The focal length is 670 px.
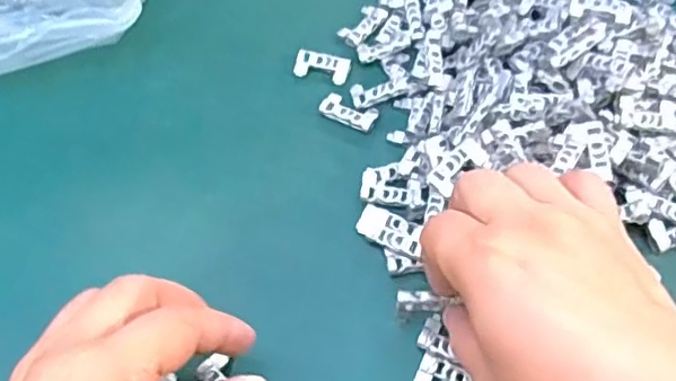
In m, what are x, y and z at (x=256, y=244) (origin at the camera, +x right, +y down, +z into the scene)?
(-0.040, 0.026, 0.329)

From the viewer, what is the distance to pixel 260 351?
30.0 cm

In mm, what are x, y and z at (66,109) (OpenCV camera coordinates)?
(-150, -44, 367)

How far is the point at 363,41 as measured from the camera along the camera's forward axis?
385 millimetres

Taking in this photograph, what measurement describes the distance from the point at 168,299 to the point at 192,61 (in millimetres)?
175

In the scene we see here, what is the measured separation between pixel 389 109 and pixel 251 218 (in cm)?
9.6

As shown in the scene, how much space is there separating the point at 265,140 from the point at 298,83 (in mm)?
40

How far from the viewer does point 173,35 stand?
1.275 feet

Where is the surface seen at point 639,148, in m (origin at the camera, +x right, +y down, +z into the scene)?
(0.142, -0.020, 0.320)

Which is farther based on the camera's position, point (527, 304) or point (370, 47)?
point (370, 47)

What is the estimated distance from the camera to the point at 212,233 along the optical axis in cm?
33.3

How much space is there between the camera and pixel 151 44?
38.5 centimetres

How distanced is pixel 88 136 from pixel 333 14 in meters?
0.16

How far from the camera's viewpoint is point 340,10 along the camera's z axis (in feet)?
1.32

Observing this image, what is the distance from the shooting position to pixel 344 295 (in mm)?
312

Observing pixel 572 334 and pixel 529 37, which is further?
pixel 529 37

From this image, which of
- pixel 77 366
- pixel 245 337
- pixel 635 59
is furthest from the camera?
pixel 635 59

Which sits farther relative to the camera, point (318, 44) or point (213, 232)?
point (318, 44)

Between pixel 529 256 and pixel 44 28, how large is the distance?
0.27 meters

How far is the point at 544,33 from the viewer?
1.142ft

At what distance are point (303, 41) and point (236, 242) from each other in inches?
5.13

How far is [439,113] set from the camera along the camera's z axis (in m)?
0.34

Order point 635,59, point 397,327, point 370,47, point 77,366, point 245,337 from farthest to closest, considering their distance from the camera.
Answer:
point 370,47, point 635,59, point 397,327, point 245,337, point 77,366
